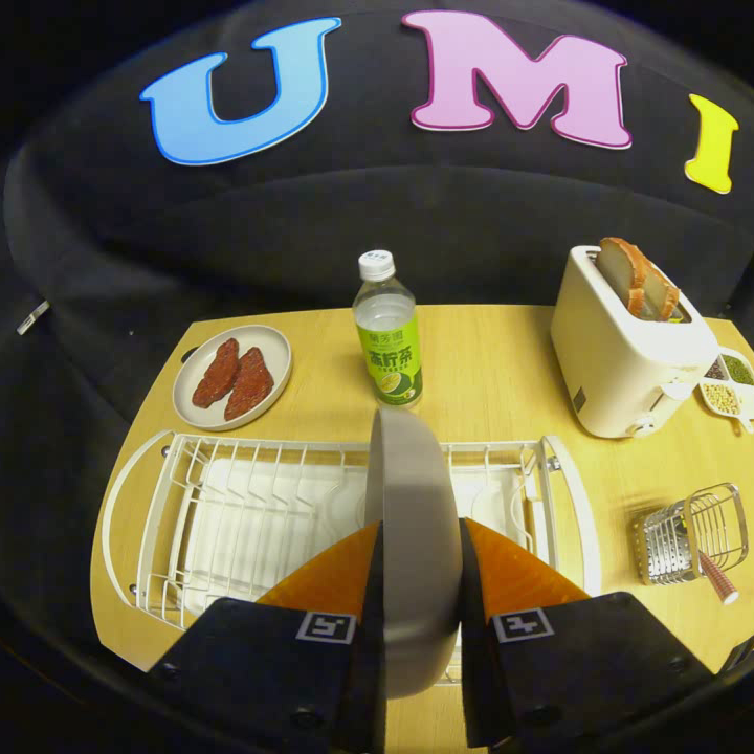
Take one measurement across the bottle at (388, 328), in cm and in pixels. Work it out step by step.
Real span ≈ 5.3 cm
Edge pixels: (358, 332), (416, 326)
Span in pixels = sqrt((416 - 358)^2 + (332 - 326)^2) = 58 px
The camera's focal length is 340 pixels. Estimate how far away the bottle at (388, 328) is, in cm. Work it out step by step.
Distance from the camera = focal length * real span / span in pixels = 340 * 5.3 / 58 = 31.1 cm
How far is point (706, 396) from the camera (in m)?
0.375
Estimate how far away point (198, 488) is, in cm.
31.0
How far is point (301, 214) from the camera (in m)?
0.421
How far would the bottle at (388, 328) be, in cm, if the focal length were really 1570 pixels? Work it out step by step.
Distance from the camera = focal length * real span / span in pixels = 1570 * 5.3 / 58 = 143.5 cm
